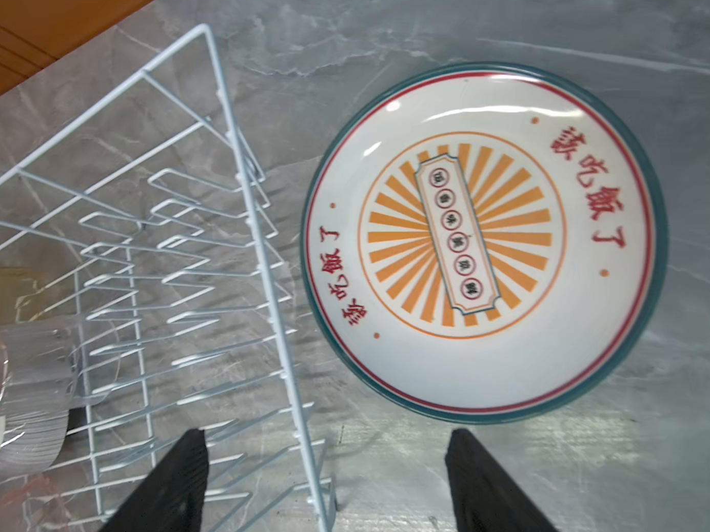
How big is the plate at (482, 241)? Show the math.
Real size ≈ 19.7 cm
Opposite edges: (463, 64), (505, 421)
Apparent size = √((505 − 463)² + (421 − 64)²) = 359 px
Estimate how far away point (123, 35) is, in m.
0.432
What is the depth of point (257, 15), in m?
0.352
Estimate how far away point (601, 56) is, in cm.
23.0
